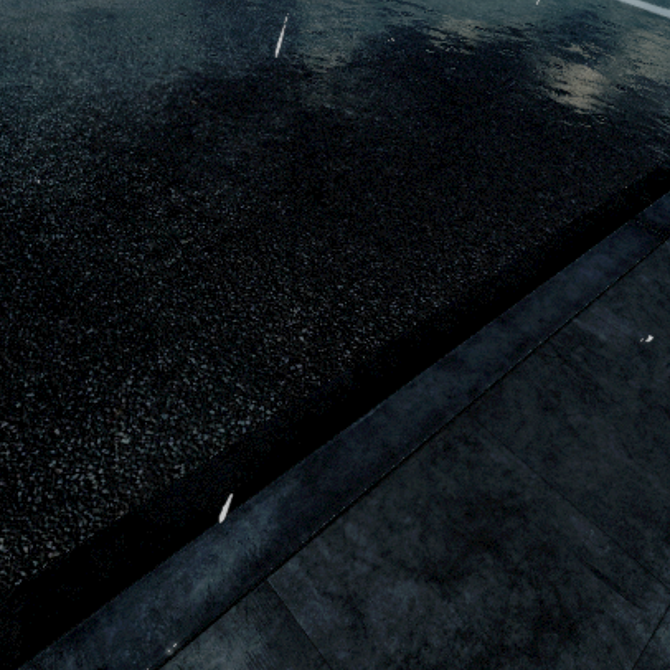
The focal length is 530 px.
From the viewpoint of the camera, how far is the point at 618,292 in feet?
12.5

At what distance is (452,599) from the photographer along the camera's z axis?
2.34 metres

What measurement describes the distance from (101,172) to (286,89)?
2556 mm

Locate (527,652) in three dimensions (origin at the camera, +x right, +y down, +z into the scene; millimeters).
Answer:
(797, 1304, 2234)

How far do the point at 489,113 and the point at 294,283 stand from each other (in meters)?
3.93

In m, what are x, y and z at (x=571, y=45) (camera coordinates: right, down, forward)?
(3.86, -4.73, 8.25)

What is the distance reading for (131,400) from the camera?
10.4 ft

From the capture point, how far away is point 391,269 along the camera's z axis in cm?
416

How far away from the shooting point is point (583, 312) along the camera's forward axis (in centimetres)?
364

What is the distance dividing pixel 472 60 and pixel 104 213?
5.77 meters

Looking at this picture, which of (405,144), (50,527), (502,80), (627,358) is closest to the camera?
(50,527)

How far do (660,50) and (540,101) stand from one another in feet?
12.7

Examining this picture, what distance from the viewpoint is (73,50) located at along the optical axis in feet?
20.6

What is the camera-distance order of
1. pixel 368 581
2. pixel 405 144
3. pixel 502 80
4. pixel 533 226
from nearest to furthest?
pixel 368 581
pixel 533 226
pixel 405 144
pixel 502 80

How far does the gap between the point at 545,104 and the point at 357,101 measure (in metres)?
2.49

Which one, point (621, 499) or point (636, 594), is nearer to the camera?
point (636, 594)

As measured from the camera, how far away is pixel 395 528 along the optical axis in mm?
2526

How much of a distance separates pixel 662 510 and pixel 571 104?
573cm

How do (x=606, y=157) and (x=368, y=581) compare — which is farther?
(x=606, y=157)

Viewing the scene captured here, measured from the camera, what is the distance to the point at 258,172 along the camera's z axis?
4.90 m

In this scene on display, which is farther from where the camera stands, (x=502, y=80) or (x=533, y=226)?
(x=502, y=80)

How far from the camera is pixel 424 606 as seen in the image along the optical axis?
2.32 meters

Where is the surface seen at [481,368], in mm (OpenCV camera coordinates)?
(887, 194, 3186)
